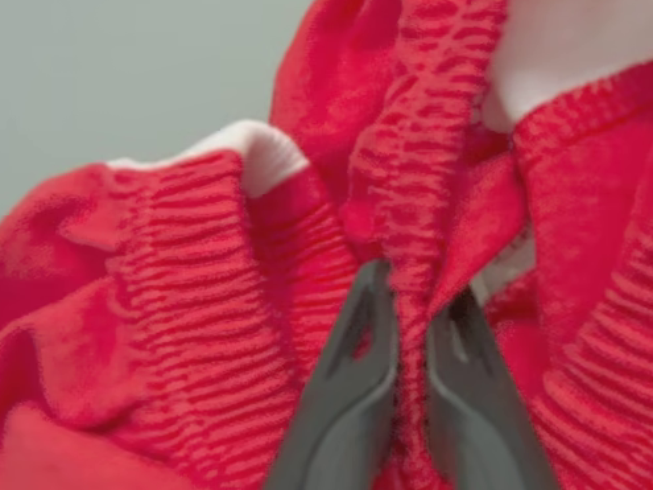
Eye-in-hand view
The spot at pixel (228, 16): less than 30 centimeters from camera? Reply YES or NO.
NO.
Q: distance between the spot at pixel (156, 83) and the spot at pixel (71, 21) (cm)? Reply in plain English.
My estimate is 7.9 centimeters.
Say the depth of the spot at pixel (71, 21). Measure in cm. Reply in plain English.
I'd say 53.6 centimeters.
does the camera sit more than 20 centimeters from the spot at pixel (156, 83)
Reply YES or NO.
YES.
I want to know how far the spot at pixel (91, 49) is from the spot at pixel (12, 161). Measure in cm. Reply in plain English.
Roughly 14.1 centimeters in a straight line.
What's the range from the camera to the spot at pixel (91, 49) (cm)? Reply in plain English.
Depth: 55.0 centimeters.
